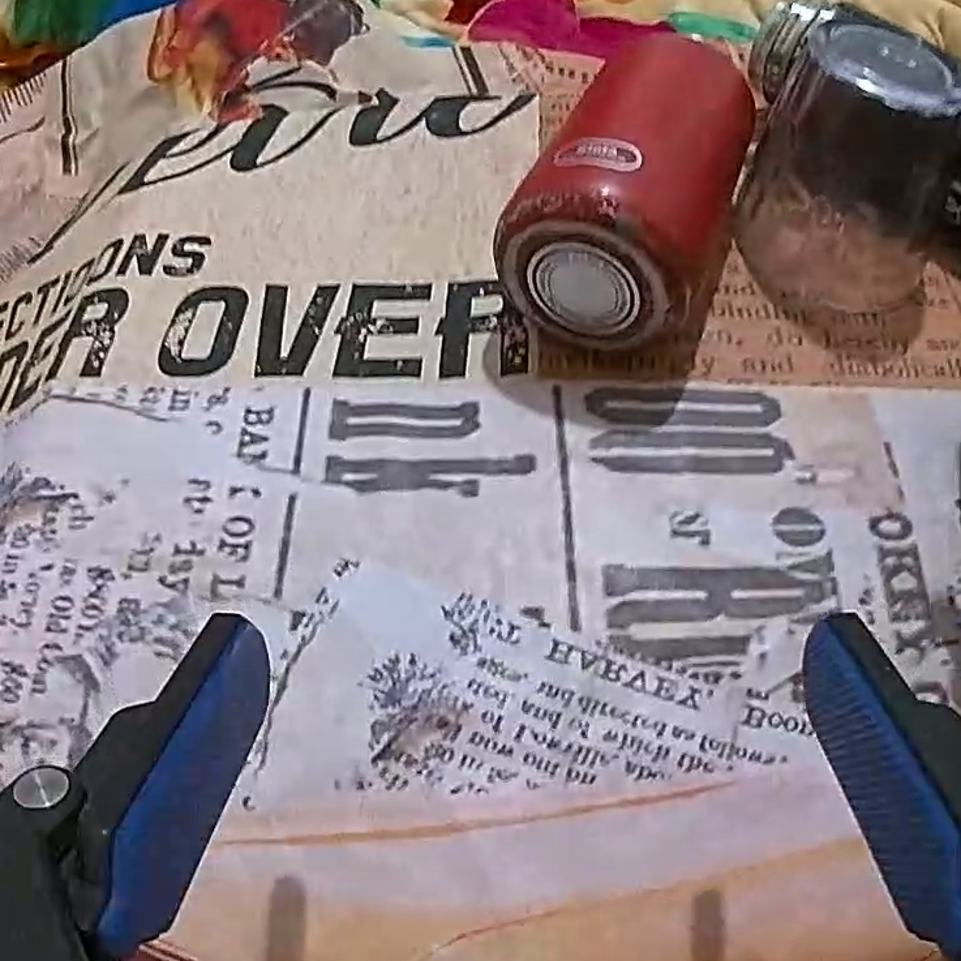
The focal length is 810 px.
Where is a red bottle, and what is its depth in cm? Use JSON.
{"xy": [610, 235], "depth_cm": 20.1}
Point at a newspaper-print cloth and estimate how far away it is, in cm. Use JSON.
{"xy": [146, 342], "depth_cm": 24.6}
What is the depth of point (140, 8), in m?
0.502
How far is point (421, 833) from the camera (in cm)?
16.0
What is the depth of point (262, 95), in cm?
43.6
